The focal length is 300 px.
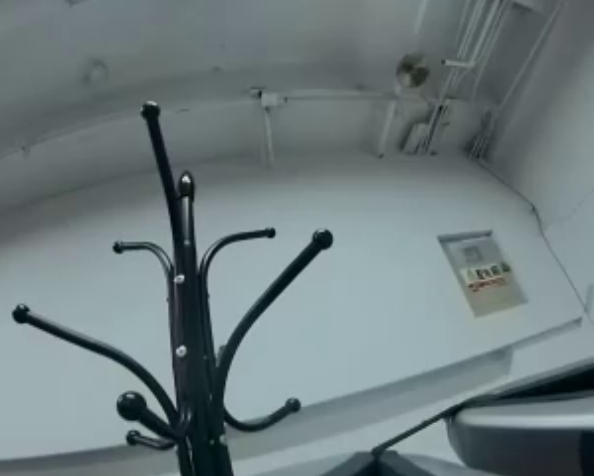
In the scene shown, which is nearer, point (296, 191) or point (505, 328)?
point (505, 328)

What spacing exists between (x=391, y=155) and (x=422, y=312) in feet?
3.966

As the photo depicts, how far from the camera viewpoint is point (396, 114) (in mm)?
1902

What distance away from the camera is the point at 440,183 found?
1.928 m

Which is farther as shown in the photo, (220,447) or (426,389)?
(426,389)

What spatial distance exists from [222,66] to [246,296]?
135.0cm

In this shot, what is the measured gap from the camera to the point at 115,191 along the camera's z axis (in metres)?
1.876

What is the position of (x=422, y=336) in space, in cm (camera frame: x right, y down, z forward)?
(58.5, 45.2, 126.6)

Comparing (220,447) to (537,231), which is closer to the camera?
(220,447)

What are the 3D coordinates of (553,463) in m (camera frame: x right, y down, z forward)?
(0.077, 0.067, 0.053)

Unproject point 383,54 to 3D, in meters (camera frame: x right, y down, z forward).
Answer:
(0.479, -1.169, 1.762)

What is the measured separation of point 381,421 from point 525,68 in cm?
235.7

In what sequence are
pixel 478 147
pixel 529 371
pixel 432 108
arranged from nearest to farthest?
1. pixel 529 371
2. pixel 432 108
3. pixel 478 147

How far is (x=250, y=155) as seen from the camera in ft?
6.721

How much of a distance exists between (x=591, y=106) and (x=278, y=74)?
6.181 ft

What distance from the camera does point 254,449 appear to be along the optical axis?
3.621ft

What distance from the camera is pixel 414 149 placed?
2.094 meters

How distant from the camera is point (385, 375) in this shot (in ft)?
3.802

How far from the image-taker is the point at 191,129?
6.078ft

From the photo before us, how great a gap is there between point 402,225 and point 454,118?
0.957 meters

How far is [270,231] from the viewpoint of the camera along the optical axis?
0.564m

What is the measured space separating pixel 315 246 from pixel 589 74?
2.159 metres

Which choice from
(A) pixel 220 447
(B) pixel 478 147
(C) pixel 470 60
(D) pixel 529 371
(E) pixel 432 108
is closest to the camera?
(A) pixel 220 447
